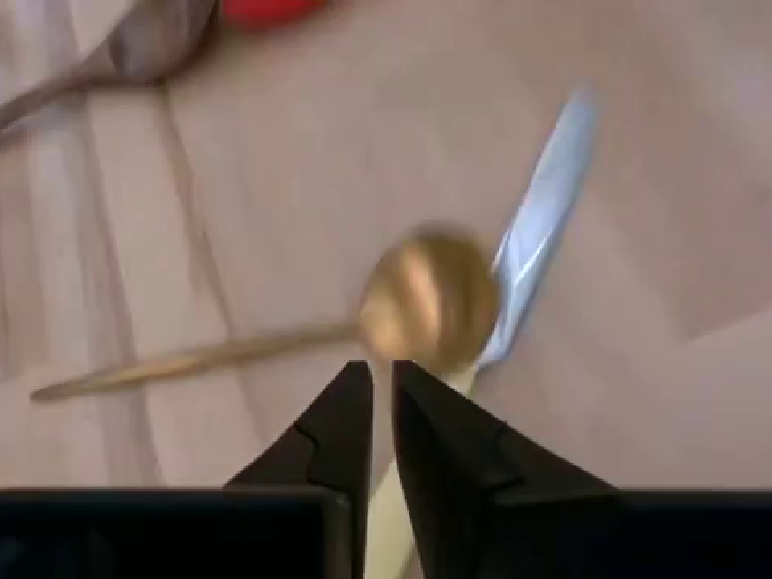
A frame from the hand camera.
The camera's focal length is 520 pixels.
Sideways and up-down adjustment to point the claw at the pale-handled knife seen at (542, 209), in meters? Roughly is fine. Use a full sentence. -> For the TCP to aim directly at the pale-handled knife seen at (542, 209), the required in-plane correction is 0.06 metres right and 0.02 metres up.
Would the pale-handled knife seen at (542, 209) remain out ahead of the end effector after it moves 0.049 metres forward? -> yes
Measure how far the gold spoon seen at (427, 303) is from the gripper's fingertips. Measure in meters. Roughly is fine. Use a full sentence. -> The gap from the gripper tips to the gold spoon seen at (427, 303) is around 0.06 metres.
